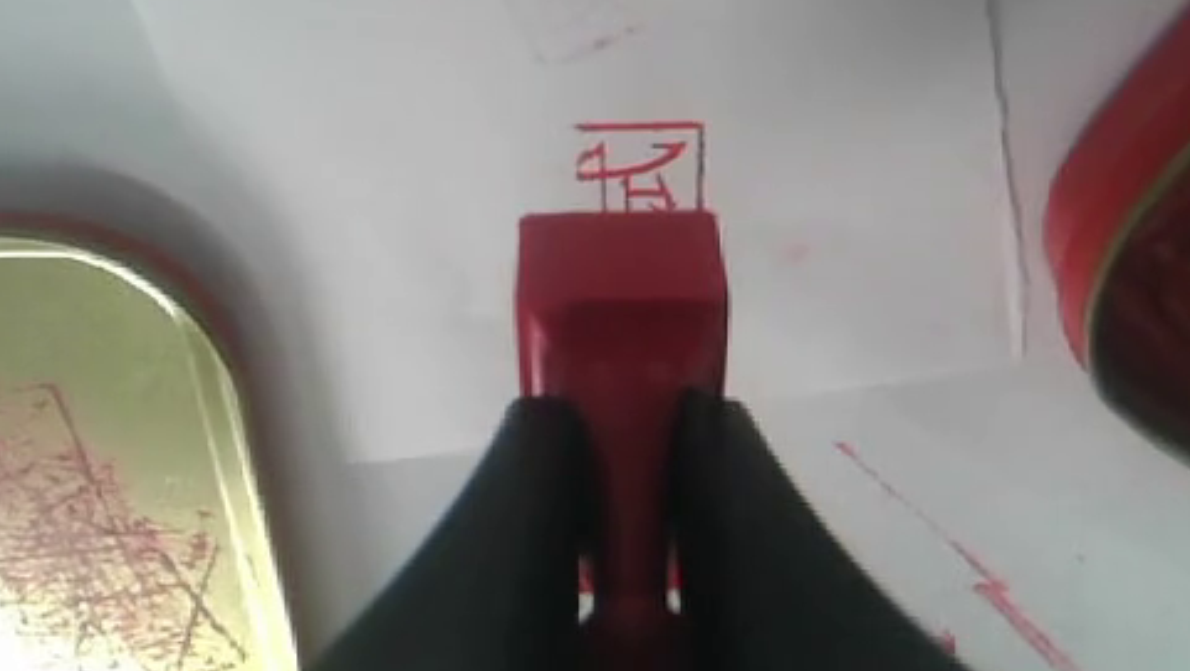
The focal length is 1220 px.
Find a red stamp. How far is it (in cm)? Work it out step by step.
Pixel: (644, 167)
Edges: (575, 167), (703, 167)
Apparent span = 703 - 575 = 128 px
Actual span ≈ 1.7 cm
Distance from the camera = focal length * actual span / apparent span = 1220 * 1.7 / 128 = 16.2 cm
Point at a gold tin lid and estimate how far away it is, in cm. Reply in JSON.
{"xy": [55, 615], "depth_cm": 19.8}
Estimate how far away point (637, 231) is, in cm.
12.8
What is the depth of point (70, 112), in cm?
16.0
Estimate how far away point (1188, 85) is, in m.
0.14
